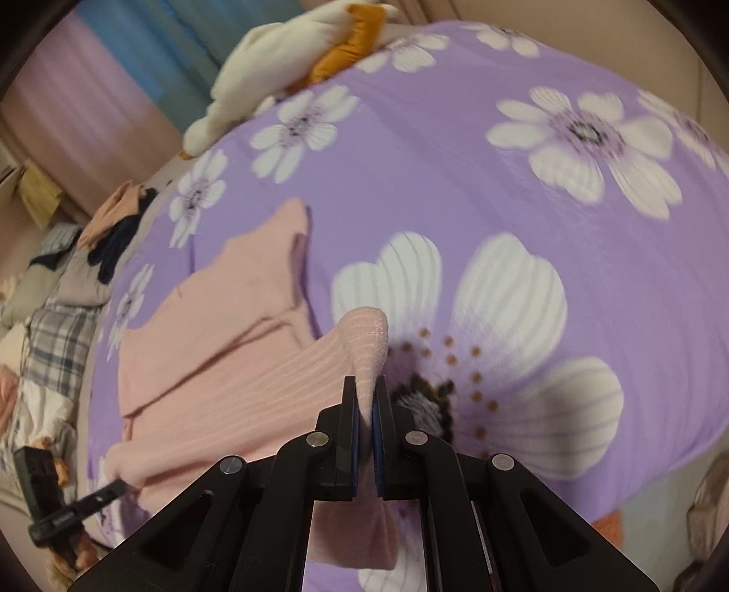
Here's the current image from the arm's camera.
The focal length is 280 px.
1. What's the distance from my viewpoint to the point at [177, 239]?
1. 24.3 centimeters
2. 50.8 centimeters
2.
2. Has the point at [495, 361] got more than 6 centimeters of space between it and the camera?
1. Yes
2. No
1.
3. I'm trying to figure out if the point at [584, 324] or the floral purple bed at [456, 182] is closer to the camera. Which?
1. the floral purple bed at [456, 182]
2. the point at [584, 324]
2.
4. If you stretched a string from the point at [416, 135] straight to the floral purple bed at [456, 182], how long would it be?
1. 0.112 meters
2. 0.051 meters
1.
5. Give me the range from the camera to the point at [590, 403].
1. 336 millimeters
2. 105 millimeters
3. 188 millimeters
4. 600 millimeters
2.
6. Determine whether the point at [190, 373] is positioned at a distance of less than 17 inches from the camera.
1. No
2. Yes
2.
